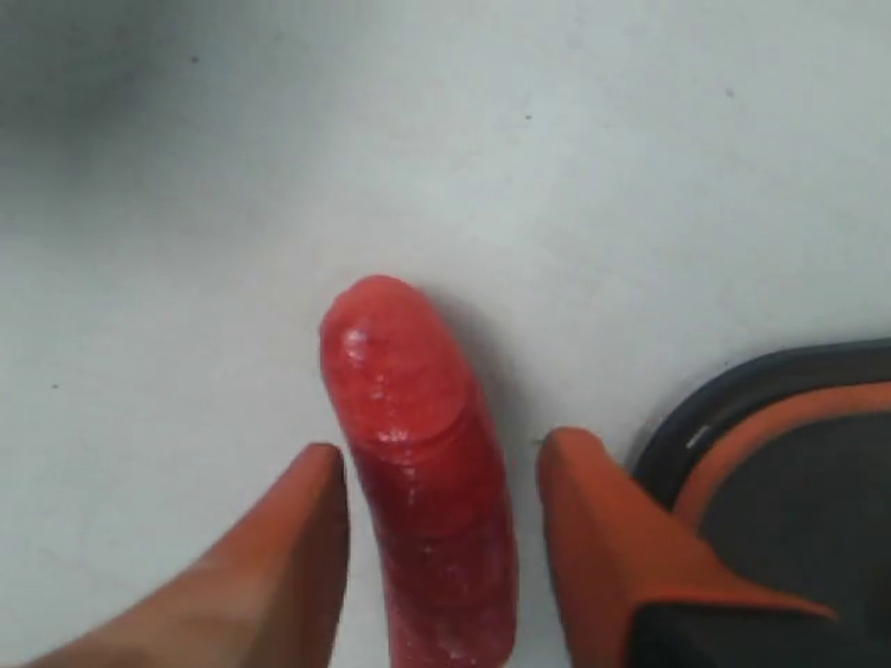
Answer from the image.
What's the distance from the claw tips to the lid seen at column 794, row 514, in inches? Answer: 3.8 in
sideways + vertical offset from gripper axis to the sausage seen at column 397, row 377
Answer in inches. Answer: left: 0.4 in, then up: 0.8 in
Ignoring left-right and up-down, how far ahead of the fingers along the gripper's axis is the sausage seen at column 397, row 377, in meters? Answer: 0.006 m
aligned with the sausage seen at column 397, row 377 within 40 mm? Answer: yes
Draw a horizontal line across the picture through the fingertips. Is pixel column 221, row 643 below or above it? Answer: below
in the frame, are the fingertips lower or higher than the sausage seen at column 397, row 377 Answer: lower
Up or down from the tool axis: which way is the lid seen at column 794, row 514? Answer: down
